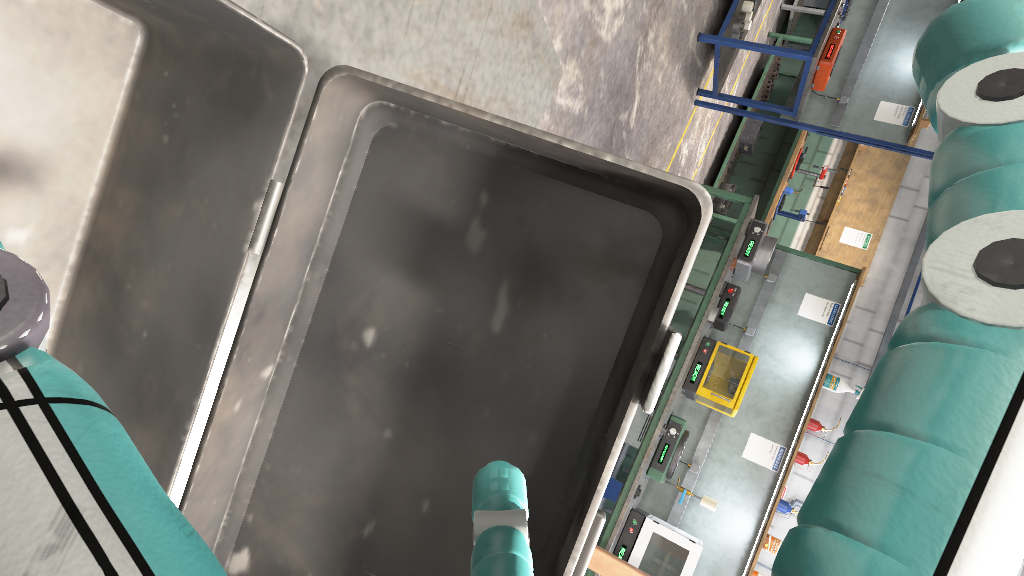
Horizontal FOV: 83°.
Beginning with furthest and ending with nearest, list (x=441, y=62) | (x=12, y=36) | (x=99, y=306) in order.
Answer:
(x=441, y=62), (x=99, y=306), (x=12, y=36)

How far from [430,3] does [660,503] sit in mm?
4059

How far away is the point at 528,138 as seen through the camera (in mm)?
290

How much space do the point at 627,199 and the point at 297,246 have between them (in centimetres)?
18.8

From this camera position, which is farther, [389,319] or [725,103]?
[725,103]

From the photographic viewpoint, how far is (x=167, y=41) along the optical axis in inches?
12.79

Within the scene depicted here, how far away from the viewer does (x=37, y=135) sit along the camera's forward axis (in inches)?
11.91

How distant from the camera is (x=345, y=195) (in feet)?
1.136

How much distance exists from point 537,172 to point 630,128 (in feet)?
11.703

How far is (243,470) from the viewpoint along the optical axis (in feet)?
1.177

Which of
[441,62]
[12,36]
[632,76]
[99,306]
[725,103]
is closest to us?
[12,36]

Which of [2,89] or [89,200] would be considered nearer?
[2,89]

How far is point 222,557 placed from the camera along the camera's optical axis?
365mm

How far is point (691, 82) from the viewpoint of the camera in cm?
463.7

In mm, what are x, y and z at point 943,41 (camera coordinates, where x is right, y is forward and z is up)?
(60, 80, 34)

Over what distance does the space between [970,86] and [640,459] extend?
3625 millimetres

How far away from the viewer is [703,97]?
205.08 inches

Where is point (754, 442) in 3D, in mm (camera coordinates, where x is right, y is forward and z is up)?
(1675, 3970, -1067)

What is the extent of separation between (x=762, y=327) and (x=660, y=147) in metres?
1.572

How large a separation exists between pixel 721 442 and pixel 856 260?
387.6 cm

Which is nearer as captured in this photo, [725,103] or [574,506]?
[574,506]

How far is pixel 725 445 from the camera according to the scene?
401.5 centimetres

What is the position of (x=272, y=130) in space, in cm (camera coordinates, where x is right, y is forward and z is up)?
(-12.3, 29.5, 8.1)
